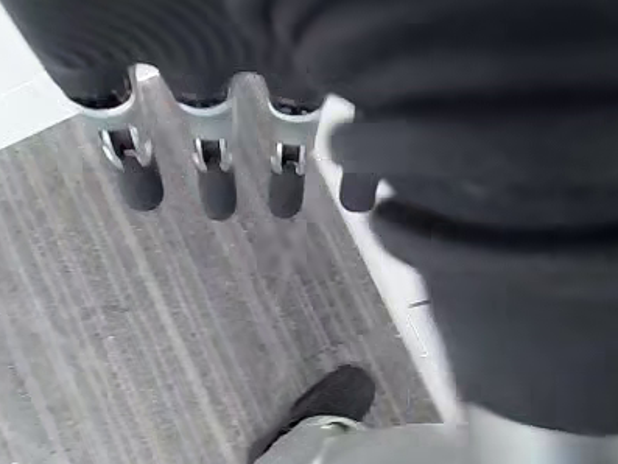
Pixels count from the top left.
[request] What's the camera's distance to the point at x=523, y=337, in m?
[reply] 0.066 m
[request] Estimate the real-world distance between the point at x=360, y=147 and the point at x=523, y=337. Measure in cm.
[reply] 3.6 cm
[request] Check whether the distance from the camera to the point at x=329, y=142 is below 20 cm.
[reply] Yes
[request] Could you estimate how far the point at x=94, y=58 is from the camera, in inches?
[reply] 3.7 in
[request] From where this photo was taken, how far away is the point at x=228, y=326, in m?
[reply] 0.581 m
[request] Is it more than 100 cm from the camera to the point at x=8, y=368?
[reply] No
